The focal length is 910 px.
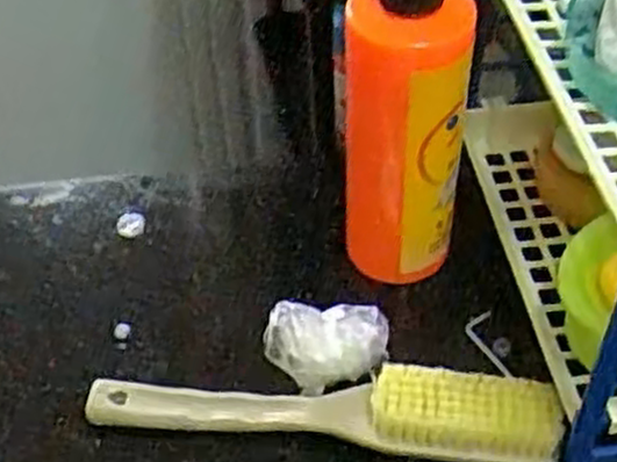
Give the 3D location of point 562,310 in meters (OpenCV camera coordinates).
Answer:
(0.128, 0.040, 0.456)

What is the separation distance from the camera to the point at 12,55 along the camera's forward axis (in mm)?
1117

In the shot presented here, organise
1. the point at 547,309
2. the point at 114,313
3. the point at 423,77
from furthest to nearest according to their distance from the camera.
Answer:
the point at 114,313 > the point at 547,309 > the point at 423,77

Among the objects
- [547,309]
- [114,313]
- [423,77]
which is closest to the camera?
[423,77]

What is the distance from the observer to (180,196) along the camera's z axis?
0.565 m

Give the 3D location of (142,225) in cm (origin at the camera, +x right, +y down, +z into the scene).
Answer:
(-9.9, -0.3, 54.4)

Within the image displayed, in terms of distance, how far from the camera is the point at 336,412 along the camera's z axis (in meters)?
0.439

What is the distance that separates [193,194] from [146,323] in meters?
0.097

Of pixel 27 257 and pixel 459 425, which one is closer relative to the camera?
pixel 459 425

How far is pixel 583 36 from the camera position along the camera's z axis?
0.398 metres

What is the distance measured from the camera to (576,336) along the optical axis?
0.430 meters

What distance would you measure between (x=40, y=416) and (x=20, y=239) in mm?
126

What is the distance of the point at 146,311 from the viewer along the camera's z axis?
20.04 inches

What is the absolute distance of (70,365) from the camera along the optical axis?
1.608 ft

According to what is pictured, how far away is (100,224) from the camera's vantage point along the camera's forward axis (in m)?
0.551

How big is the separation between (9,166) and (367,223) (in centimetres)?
91.0

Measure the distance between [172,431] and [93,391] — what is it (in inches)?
1.73

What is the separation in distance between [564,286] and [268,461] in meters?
0.166

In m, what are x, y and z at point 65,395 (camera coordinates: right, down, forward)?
(-0.126, 0.085, 0.476)

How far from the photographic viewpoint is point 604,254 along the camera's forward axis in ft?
1.365

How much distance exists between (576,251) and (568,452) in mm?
94

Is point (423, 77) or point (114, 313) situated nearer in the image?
point (423, 77)
